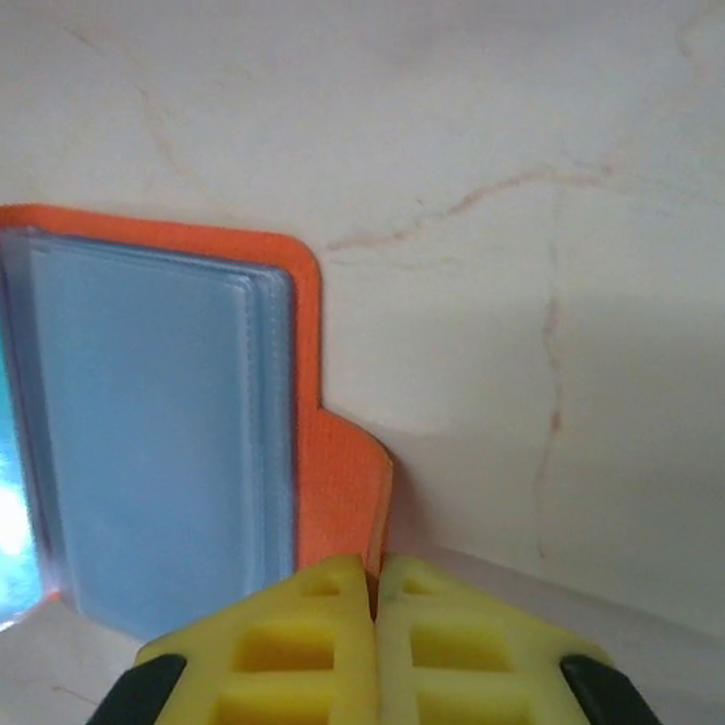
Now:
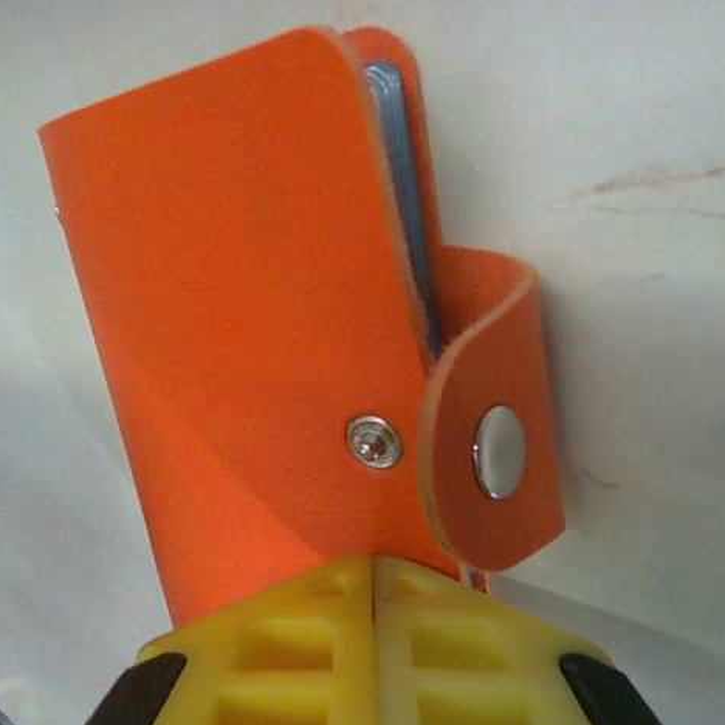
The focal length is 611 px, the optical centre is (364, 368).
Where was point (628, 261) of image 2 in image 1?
[357, 299]
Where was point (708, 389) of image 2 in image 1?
[421, 391]
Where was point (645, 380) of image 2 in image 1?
[382, 387]
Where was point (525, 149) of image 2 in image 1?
[281, 219]
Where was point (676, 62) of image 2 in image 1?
[363, 159]
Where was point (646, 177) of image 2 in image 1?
[358, 239]
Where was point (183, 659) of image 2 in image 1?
on the gripper
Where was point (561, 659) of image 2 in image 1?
on the gripper
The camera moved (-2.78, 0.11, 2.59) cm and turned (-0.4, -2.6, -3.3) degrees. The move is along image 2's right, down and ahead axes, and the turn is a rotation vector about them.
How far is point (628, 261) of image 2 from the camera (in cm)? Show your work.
Same point in image 1: (357, 299)
Lens distortion: small
With the camera's turn undone = (357, 299) rotated by (0.4, 2.6, 3.3) degrees = (389, 295)
Disparity in x = 389 - 628 = -239 px
Pixels from centre = 389 - 364 = 25 px
Depth = (focal length * move right - pixels from centre * move ahead) / disparity = (611 * (-2.78) - 25 * 2.59) / (-239) = (-1698.58 - 64.75) / (-239) = -1763.33 / (-239) = 7.4 cm
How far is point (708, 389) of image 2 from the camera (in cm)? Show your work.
Same point in image 1: (421, 391)
Lens distortion: small
With the camera's turn undone = (421, 391) rotated by (0.4, 2.6, 3.3) degrees = (448, 391)
Disparity in x = 448 - 708 = -260 px
Pixels from centre = 448 - 364 = 84 px
Depth = (focal length * move right - pixels from centre * move ahead) / disparity = (611 * (-2.78) - 84 * 2.59) / (-260) = (-1698.58 - 217.56) / (-260) = -1916.14 / (-260) = 7.4 cm
